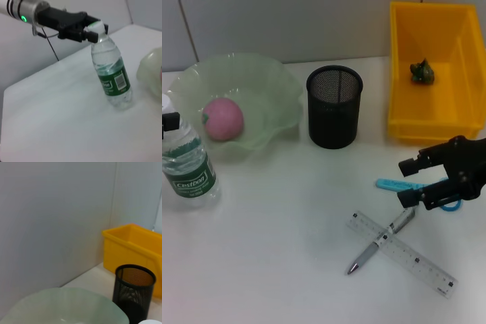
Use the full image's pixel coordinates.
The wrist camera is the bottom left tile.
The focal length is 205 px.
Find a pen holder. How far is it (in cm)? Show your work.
Position in the image: (133, 294)
Opposite edges: (113, 289), (150, 298)
Span in pixels = sqrt((150 - 113)**2 + (298 - 289)**2) = 38 px
True span ~ 7.5 cm
Distance from the camera = focal length * true span / span in pixels = 205 * 7.5 / 38 = 40.5 cm
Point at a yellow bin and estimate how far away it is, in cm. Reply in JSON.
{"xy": [144, 253], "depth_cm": 49.3}
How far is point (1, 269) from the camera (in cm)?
37.2
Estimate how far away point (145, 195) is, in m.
0.786
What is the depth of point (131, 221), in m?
0.749
